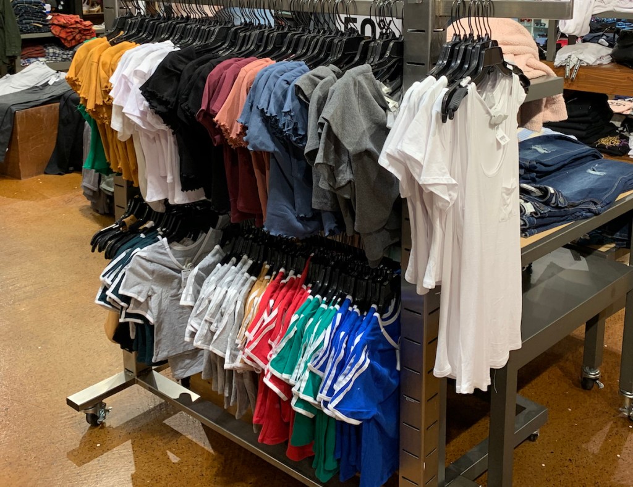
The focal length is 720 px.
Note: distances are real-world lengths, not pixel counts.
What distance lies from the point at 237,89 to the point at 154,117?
357 mm

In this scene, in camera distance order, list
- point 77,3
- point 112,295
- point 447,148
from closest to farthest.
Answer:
point 447,148, point 112,295, point 77,3

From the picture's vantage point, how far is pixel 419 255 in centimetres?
162

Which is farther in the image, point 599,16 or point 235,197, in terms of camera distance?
point 599,16

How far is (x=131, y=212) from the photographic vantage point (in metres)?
2.50

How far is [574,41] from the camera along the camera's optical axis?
4.34m

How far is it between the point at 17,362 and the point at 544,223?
2272 millimetres

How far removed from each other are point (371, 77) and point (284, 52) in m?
0.42

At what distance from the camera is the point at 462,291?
1609 mm

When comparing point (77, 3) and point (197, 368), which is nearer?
point (197, 368)

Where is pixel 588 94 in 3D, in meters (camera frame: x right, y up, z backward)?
(1.58, 0.86, -4.18)

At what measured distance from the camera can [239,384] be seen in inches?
84.4

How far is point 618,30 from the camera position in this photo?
404cm

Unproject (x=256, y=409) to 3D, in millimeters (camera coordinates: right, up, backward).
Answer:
(-172, -473, -2051)

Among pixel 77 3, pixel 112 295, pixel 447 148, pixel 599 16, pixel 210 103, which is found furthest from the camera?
pixel 77 3

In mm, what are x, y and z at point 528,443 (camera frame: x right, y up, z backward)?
(733, -693, -2492)

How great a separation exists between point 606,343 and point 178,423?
182cm

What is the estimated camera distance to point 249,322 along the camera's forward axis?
2.00 meters

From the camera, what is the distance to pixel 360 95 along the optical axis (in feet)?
5.09

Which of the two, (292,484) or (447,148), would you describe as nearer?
(447,148)

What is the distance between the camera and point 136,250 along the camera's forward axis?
7.34 feet

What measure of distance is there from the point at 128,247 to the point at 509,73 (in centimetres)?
130

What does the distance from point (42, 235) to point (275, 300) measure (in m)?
2.95
